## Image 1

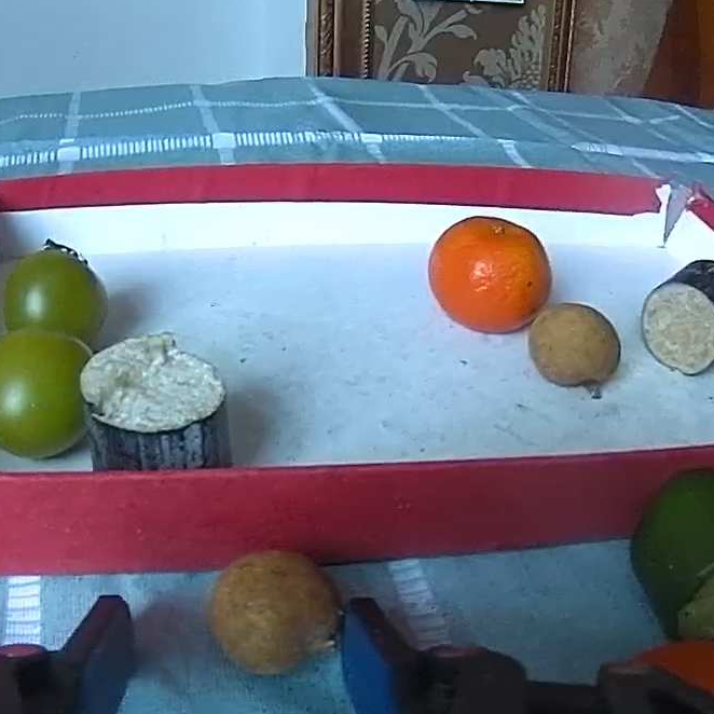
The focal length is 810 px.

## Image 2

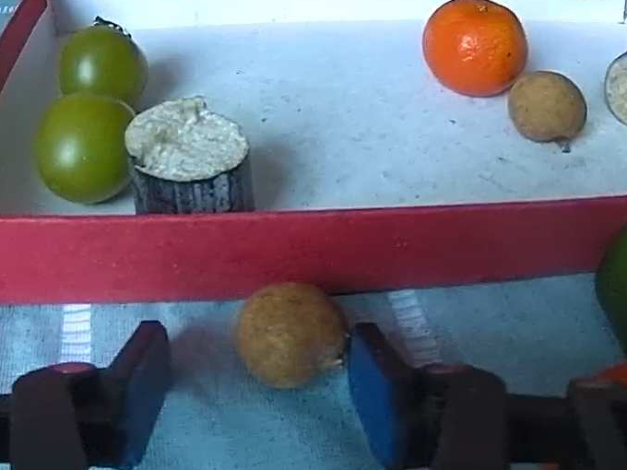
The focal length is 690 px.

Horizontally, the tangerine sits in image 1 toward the right.
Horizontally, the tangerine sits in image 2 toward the right.
